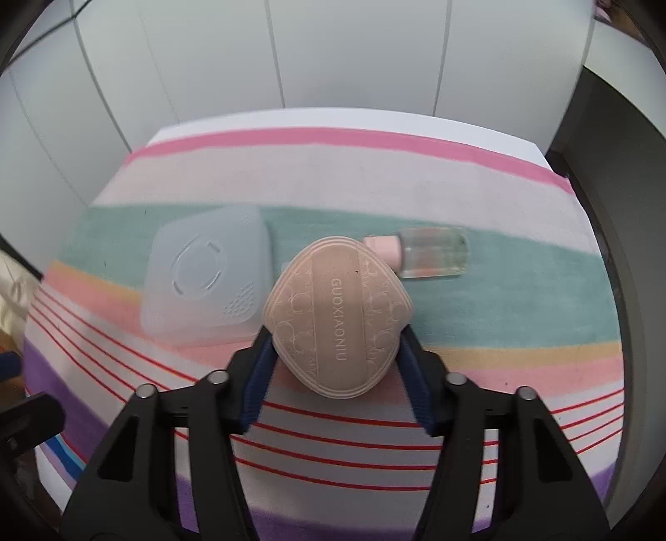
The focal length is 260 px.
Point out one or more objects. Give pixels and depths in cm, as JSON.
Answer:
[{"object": "puff", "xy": [337, 316], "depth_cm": 10.5}]

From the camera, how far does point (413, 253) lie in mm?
138

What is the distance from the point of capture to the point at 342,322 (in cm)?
10.4

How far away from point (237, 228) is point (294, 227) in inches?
1.69

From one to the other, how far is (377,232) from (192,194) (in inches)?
6.34

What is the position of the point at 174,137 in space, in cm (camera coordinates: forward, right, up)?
(26.4, -21.4, 16.7)

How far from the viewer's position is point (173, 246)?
136mm

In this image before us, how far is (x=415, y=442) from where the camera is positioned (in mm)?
100

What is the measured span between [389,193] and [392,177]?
0.019m

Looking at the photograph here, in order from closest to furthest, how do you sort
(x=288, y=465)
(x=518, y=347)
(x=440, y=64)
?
1. (x=288, y=465)
2. (x=518, y=347)
3. (x=440, y=64)

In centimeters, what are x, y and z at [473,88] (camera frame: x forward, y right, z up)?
(52.6, 39.9, 49.7)

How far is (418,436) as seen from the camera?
0.333 feet

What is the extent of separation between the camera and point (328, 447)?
102 millimetres

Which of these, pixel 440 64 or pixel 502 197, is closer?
pixel 502 197

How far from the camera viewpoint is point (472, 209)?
173 millimetres

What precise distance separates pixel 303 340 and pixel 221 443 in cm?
5.7

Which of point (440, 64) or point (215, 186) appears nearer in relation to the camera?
point (215, 186)

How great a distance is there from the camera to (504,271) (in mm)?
145
